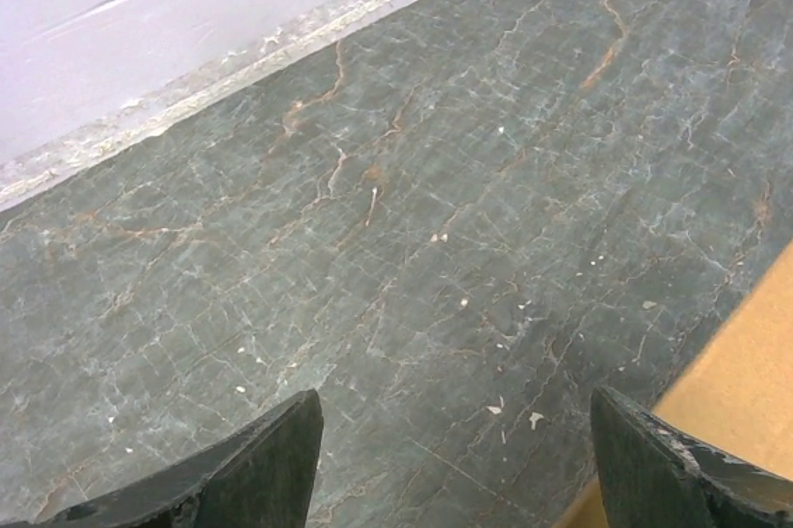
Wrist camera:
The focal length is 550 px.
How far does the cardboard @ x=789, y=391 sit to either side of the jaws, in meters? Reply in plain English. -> It comes to 0.102 m right.
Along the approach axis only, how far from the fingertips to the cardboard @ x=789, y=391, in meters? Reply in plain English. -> Looks like 0.008 m.
